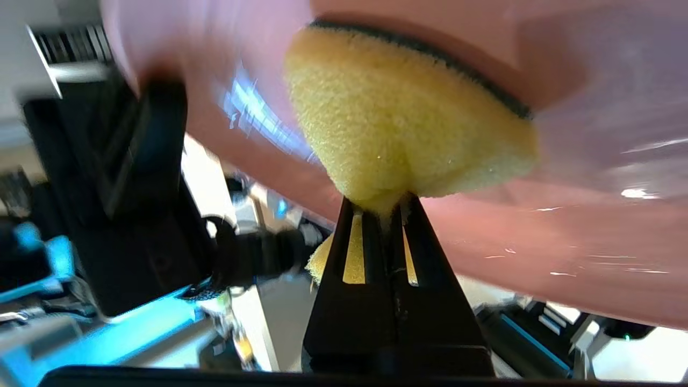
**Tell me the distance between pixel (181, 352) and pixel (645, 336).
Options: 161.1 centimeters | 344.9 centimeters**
344.9 centimeters

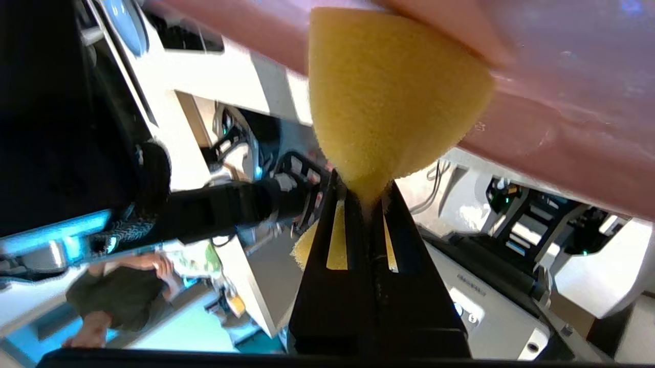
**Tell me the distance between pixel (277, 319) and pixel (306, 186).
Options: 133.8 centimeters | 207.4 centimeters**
133.8 centimeters

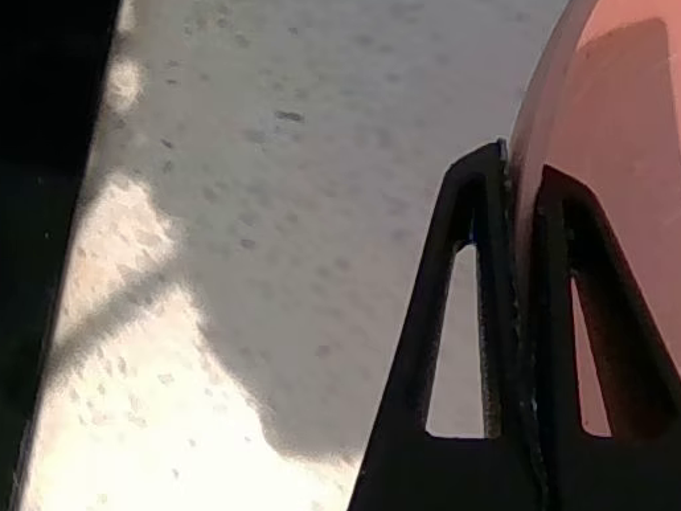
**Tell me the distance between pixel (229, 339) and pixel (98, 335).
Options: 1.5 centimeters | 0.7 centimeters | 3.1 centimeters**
3.1 centimeters

